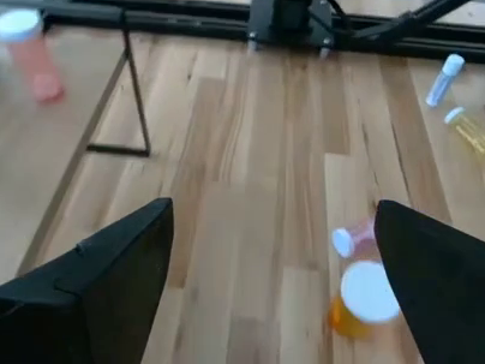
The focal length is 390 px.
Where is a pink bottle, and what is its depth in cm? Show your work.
Position in the image: (19, 23)
Edge pixels: (12, 10), (42, 101)
Apparent span = sqrt((42 - 12)**2 + (101 - 10)**2) = 96 px
True span ~ 6.4 cm
Depth = focal length * true span / apparent span = 390 * 6.4 / 96 = 26.0 cm
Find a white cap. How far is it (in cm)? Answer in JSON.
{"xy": [369, 297], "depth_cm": 28.9}
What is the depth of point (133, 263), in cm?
7.6
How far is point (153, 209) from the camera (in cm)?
9.7
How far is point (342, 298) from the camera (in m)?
0.291
